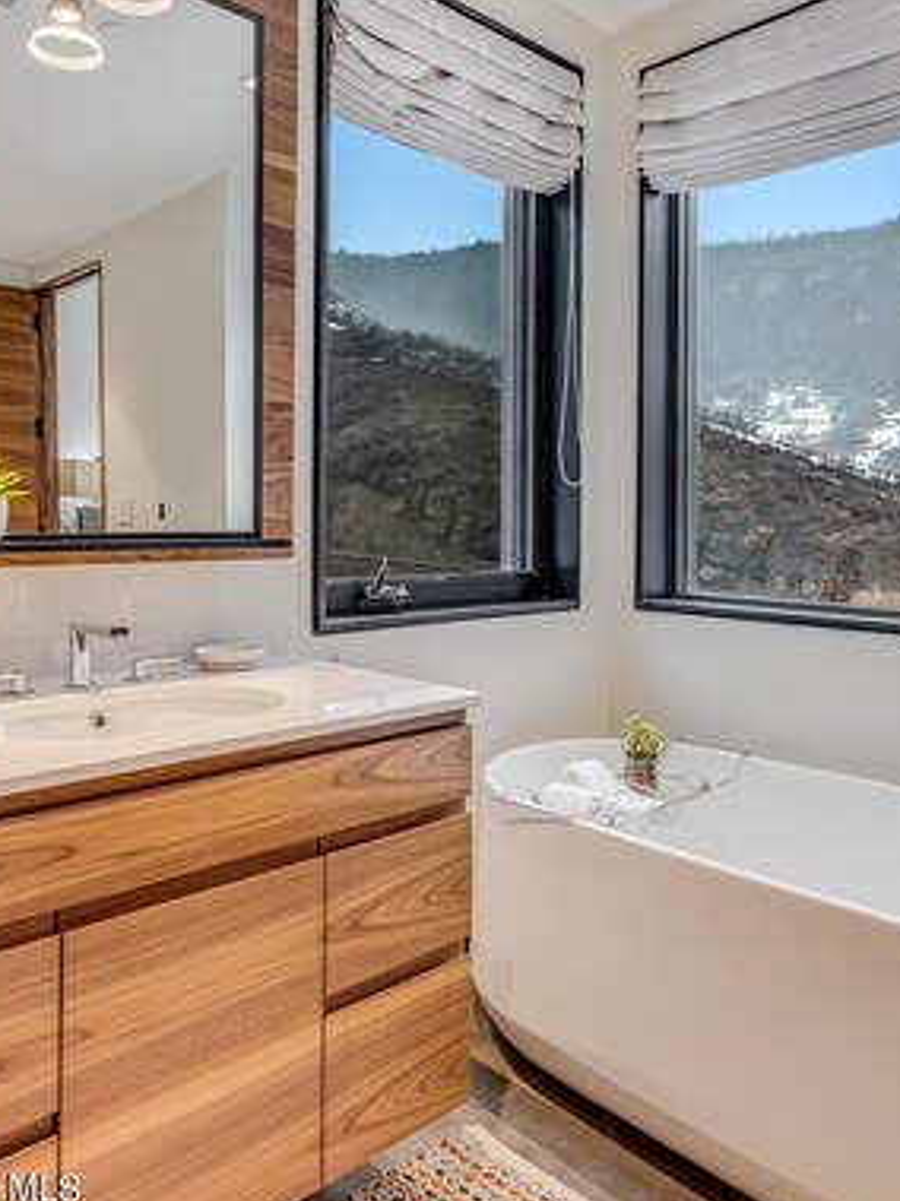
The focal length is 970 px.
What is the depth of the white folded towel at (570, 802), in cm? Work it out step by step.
Edges: (540, 792), (599, 809)
Physical size ≈ 13.6 cm
Apparent size = √((599 - 540)² + (809 - 792)²) = 61 px
Distance = focal length · physical size / apparent size = 970 · 13.6 / 61 = 216.3 cm
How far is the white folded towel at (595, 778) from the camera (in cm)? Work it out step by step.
Edges: (565, 767), (626, 790)
Physical size ≈ 15.8 cm
Apparent size = √((626 - 565)² + (790 - 767)²) = 65 px
Distance = focal length · physical size / apparent size = 970 · 15.8 / 65 = 235.8 cm
